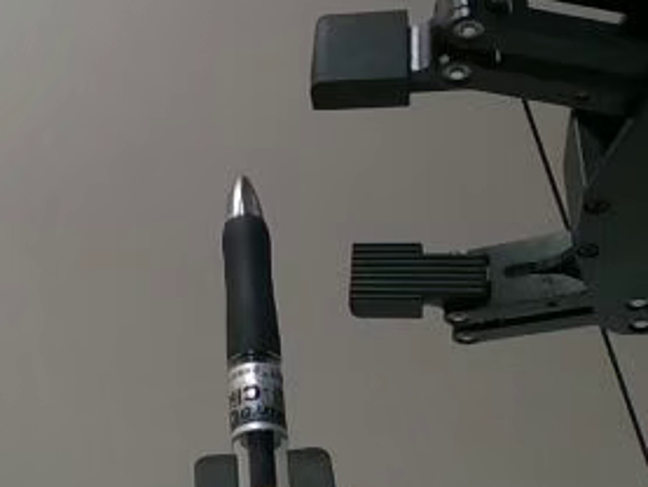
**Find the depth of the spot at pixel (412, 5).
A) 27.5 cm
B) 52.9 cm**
B)

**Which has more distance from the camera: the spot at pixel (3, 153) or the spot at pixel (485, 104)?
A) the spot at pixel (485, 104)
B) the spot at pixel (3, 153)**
A)

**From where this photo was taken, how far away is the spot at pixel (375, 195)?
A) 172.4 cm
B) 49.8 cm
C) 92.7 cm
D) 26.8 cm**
B)

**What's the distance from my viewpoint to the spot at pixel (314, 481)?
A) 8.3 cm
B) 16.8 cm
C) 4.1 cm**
B)

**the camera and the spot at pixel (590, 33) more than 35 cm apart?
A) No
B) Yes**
A)

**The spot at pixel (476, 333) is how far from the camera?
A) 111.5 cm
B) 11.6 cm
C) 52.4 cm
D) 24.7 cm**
D)

